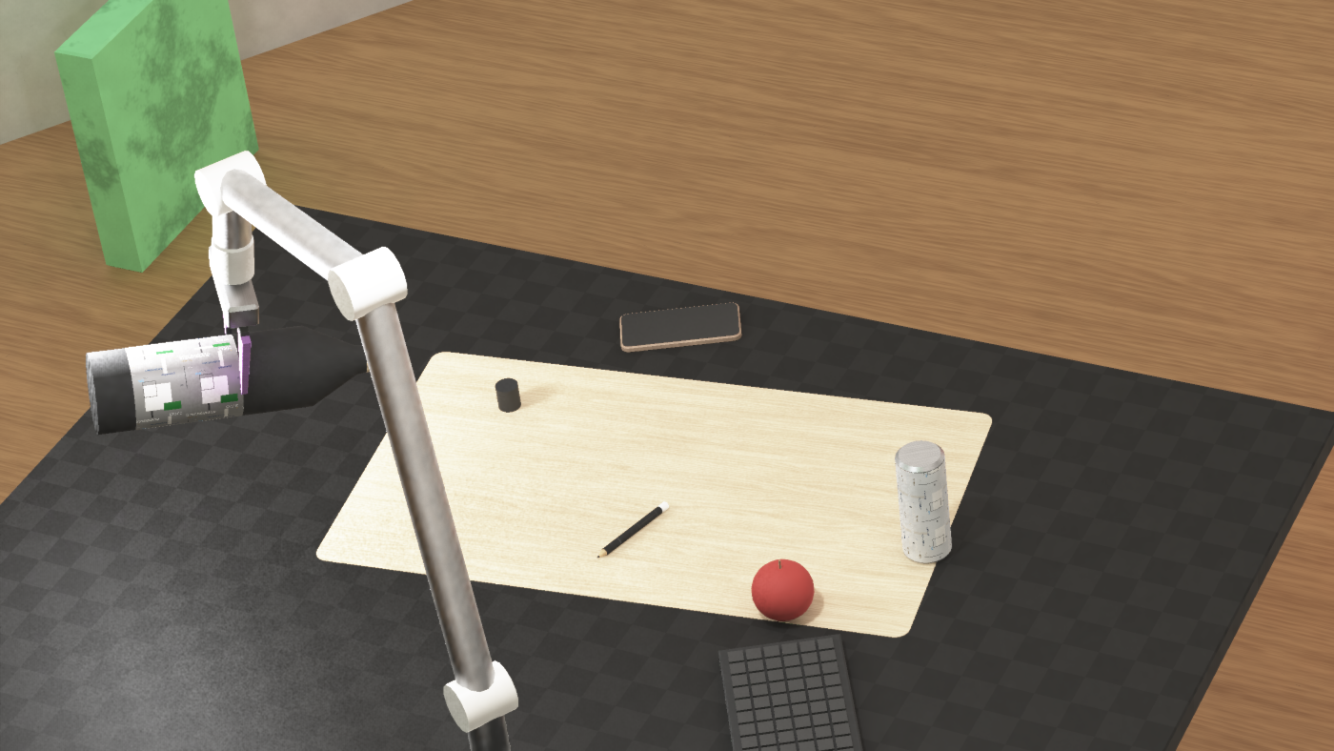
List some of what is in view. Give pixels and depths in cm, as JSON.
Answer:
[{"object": "can", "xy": [923, 501], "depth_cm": 388.4}, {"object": "phone", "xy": [680, 327], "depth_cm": 431.5}]

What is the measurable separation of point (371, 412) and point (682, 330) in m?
0.379

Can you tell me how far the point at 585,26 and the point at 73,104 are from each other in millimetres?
1028

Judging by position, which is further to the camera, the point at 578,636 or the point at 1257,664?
the point at 1257,664

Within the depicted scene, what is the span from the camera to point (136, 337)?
5.782m

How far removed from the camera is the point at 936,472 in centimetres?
386.6

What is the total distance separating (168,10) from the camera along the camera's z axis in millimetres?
5839

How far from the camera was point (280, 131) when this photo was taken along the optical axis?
6218 millimetres

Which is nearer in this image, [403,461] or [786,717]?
[403,461]

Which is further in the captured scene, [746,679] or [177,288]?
[177,288]

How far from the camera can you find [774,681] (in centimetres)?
379.6

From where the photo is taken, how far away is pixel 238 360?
3.893m

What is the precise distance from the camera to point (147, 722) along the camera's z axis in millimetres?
3871

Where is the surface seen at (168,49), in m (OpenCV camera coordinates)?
(-0.799, -0.523, 5.861)

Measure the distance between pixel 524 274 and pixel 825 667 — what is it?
84.5 centimetres

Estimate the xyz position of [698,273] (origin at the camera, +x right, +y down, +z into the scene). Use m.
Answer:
(0.050, -0.161, 5.760)

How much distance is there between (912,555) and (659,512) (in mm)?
297

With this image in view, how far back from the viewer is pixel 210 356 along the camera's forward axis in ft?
12.763
